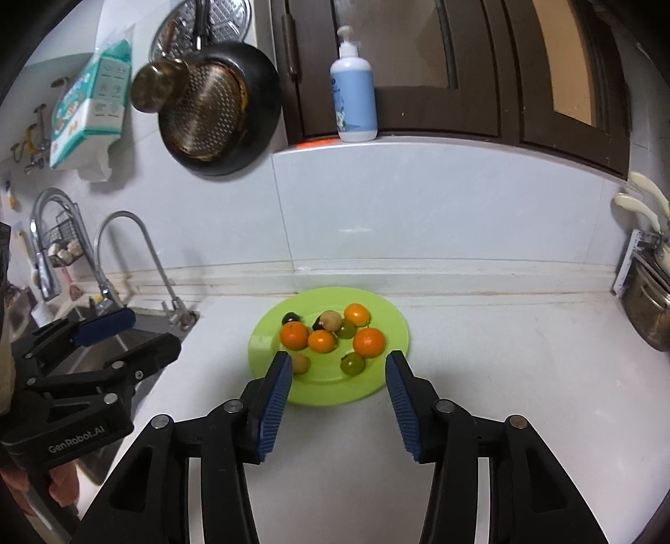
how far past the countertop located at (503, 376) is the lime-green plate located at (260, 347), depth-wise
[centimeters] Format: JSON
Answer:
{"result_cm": 7.5}
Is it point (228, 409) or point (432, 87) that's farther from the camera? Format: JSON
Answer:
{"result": "point (432, 87)"}
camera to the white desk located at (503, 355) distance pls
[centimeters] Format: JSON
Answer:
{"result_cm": 29.3}
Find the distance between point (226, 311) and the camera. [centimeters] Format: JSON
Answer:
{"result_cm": 44.3}
